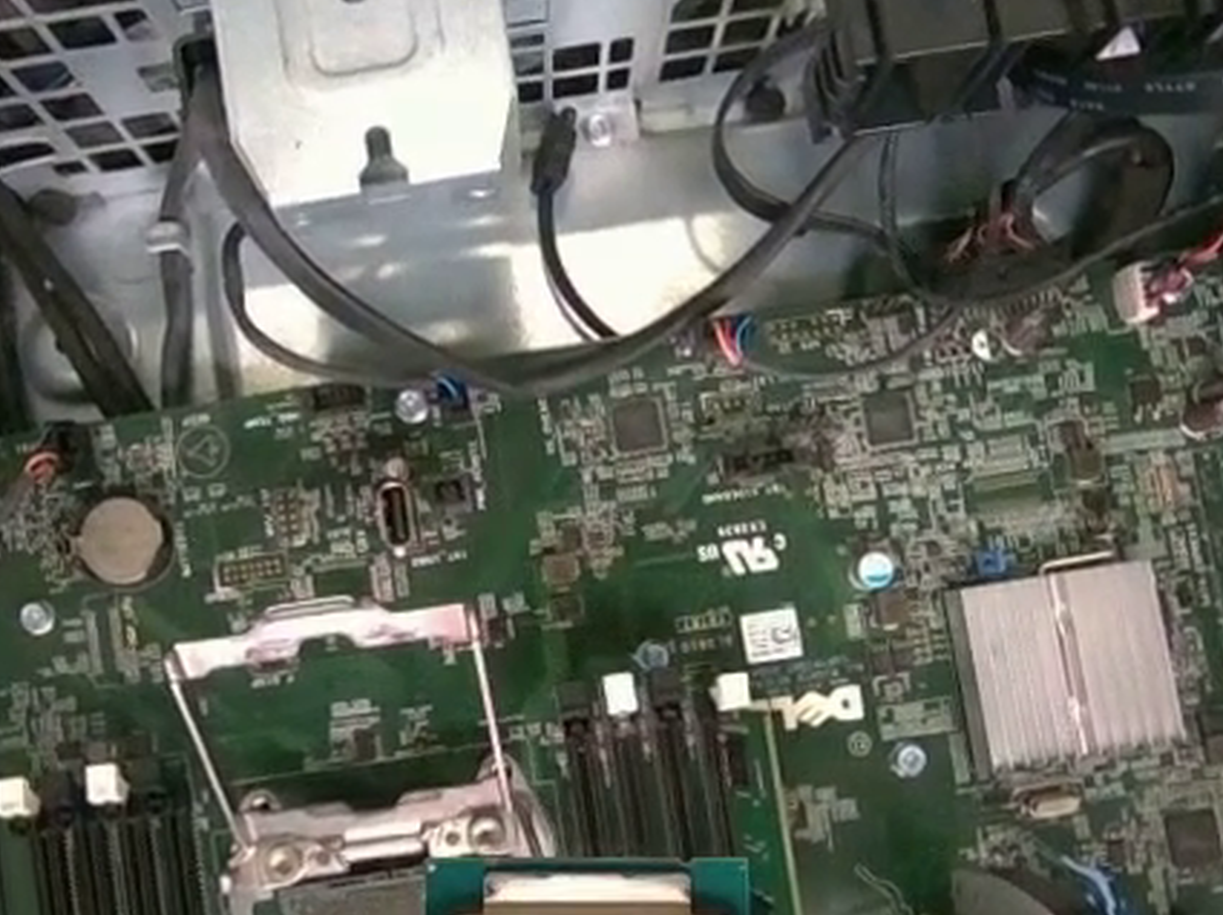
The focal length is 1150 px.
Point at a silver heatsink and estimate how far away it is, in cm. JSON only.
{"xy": [1063, 651], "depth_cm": 25.3}
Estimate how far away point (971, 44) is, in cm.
19.6
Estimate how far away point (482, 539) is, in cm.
26.7
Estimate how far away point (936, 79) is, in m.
0.20
